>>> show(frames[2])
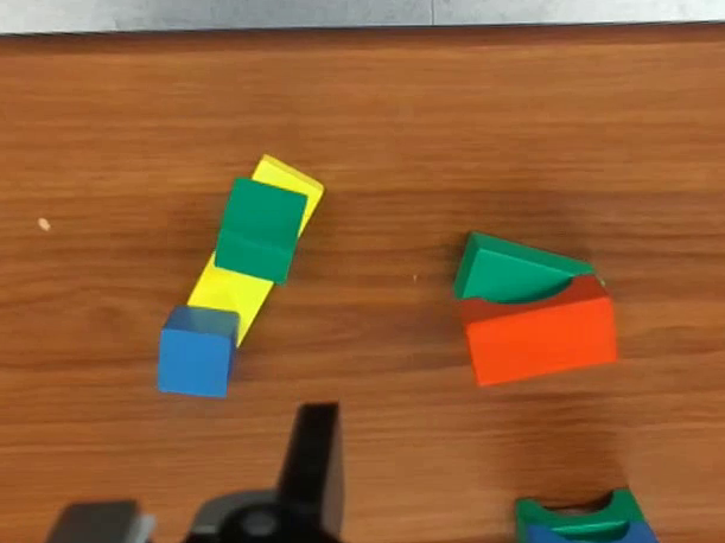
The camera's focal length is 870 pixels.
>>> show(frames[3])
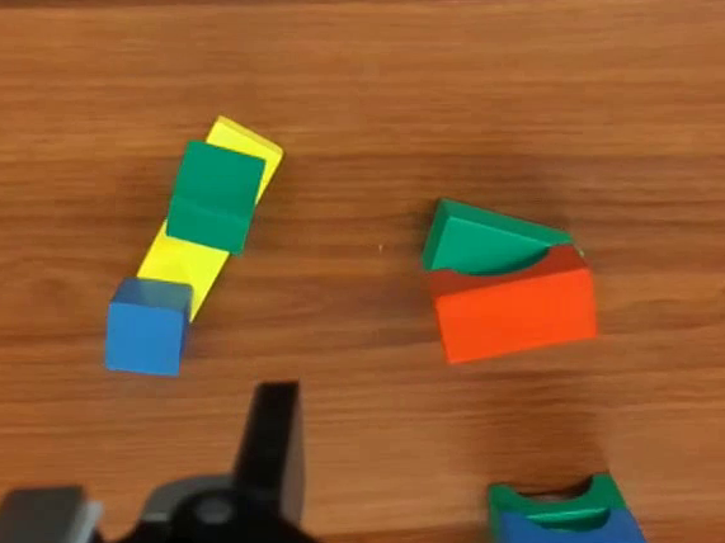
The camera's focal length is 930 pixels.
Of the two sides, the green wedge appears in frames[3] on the right.
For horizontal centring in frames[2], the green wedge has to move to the left.
